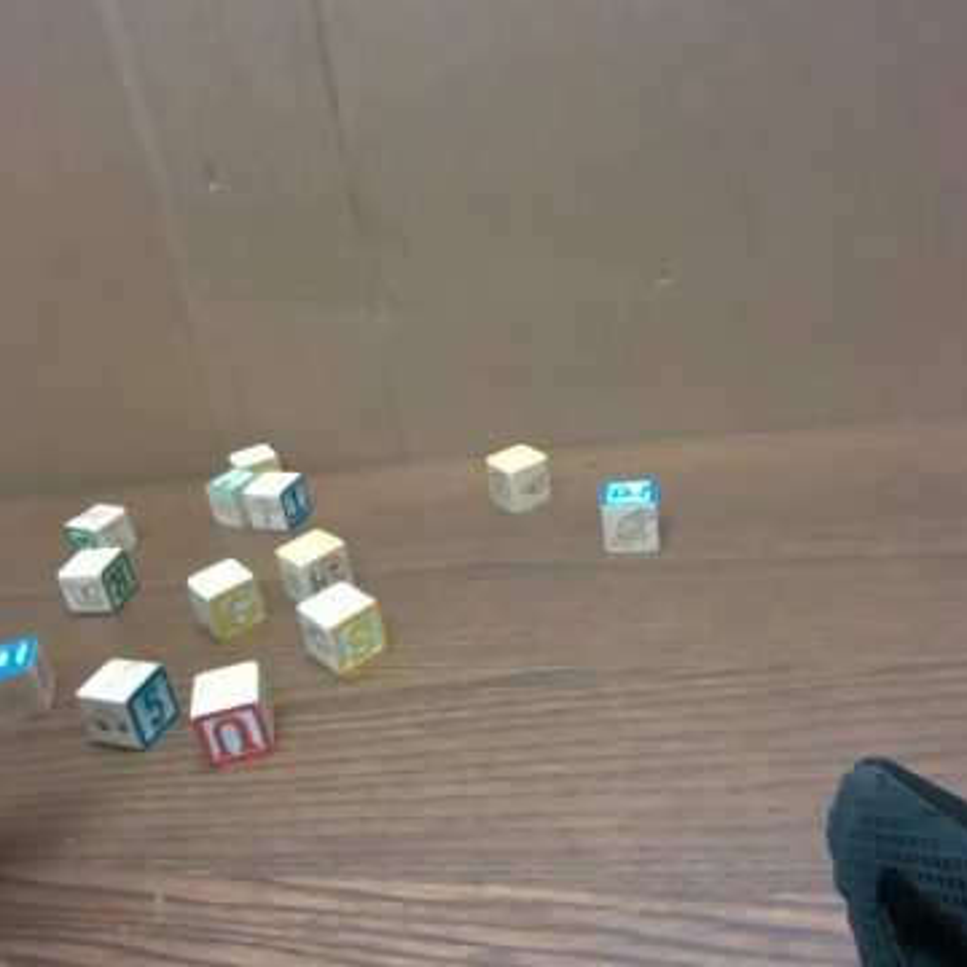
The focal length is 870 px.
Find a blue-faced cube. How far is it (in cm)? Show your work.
Location: (629, 495)
Opposite edges: (631, 479), (631, 551)
Size in pixels = 551 - 479 = 72 px
True size ≈ 4.0 cm
Distance = focal length × true size / size in pixels = 870 × 4.0 / 72 = 48.3 cm
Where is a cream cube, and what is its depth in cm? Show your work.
Location: (517, 468)
Opposite edges: (513, 446), (524, 509)
Size in pixels = √((524 - 513)² + (509 - 446)²) = 64 px
True size ≈ 4.1 cm
Distance = focal length × true size / size in pixels = 870 × 4.1 / 64 = 55.7 cm
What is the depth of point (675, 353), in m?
0.59
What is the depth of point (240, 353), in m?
0.65
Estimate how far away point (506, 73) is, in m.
0.53
